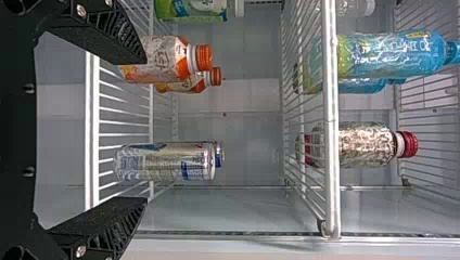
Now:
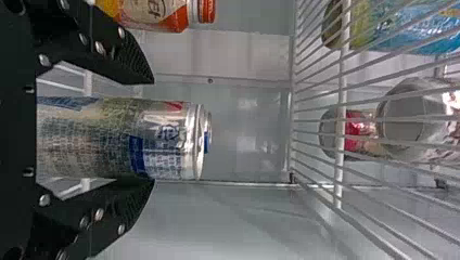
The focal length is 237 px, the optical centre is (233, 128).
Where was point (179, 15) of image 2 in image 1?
[199, 85]
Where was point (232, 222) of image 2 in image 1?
[238, 208]
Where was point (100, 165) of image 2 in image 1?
[168, 174]
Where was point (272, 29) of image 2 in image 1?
[266, 75]
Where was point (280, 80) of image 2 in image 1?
[274, 111]
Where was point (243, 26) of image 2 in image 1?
[245, 74]
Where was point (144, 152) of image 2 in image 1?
[187, 168]
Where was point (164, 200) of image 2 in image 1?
[197, 199]
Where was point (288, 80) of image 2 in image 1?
[280, 111]
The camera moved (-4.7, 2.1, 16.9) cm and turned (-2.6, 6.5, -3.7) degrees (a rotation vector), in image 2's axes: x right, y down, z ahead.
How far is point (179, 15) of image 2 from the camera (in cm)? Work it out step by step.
Match in image 1: (199, 85)
Lens distortion: small
Without the rotation = (199, 85) rotated by (2.6, -6.5, 3.7) degrees = (174, 70)
Shift in y = 70 - 15 = 55 px
Pixels from centre = 70 - 128 = -58 px
Depth = (focal length · move down - pixels from centre · move ahead) / shift = (237 · 2.1 - (-58) · 16.9) / 55 = (497.7 - (-980.2)) / 55 = 1477.9 / 55 = 26.9 cm
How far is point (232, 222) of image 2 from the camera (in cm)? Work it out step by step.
Match in image 1: (238, 208)
Lens distortion: small
Without the rotation = (238, 208) rotated by (2.6, -6.5, 3.7) degrees = (206, 196)
Shift in x = 206 - 232 = -26 px
Pixels from centre = 206 - 233 = -27 px
Depth = (focal length · move right - pixels from centre · move ahead) / shift = (237 · (-4.7) - (-27) · 16.9) / (-26) = (-1113.9 - (-456.3)) / (-26) = -657.6 / (-26) = 25.3 cm
